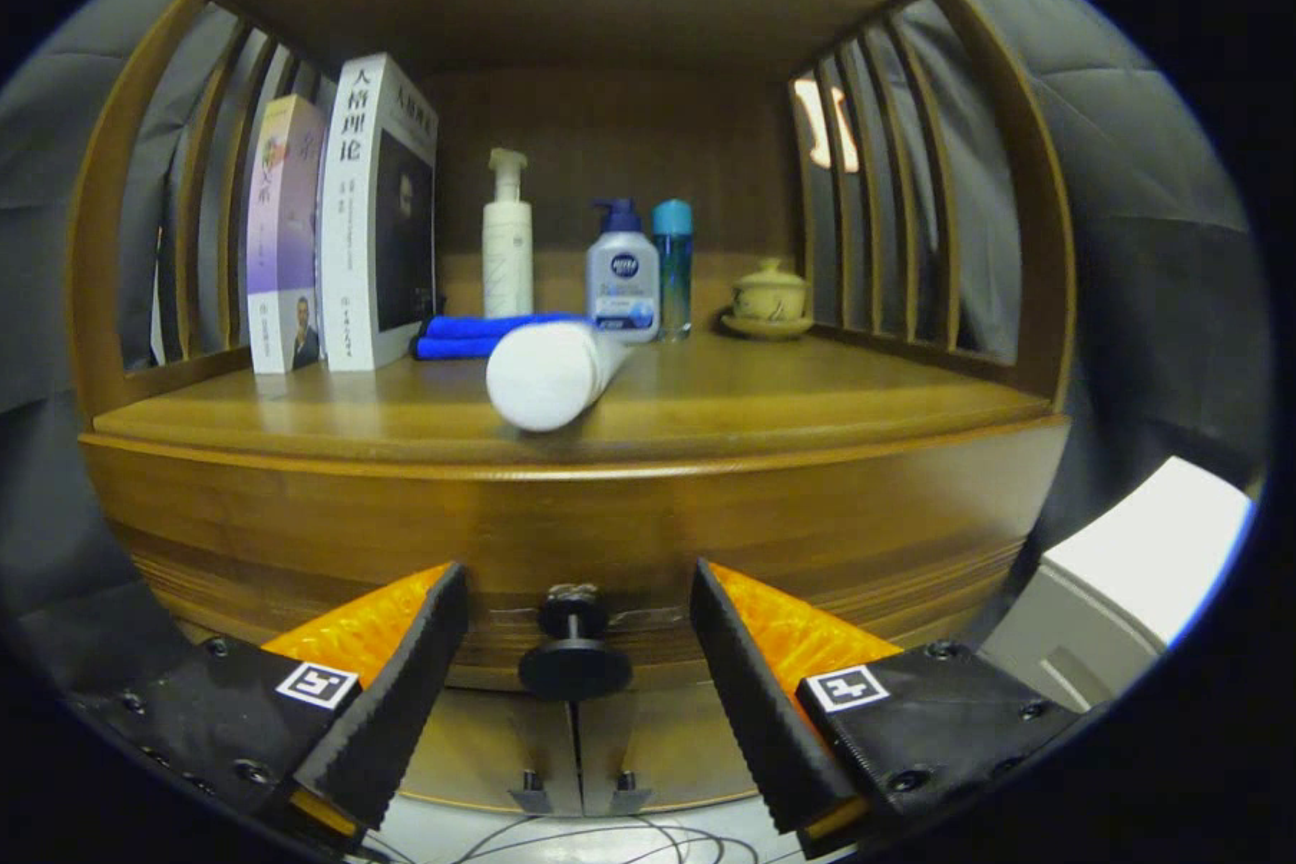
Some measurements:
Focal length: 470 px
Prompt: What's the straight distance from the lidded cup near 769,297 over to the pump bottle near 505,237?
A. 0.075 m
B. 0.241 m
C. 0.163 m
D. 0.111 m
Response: B

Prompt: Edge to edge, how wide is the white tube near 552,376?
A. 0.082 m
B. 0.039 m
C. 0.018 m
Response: B

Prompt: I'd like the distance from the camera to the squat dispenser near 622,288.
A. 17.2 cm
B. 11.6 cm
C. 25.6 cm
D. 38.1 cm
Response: D

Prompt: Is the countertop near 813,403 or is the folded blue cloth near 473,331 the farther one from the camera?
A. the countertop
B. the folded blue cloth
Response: B

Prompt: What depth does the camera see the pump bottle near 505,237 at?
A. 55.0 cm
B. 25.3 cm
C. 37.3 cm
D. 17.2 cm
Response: C

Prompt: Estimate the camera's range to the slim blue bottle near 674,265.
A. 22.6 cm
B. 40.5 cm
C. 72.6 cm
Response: B

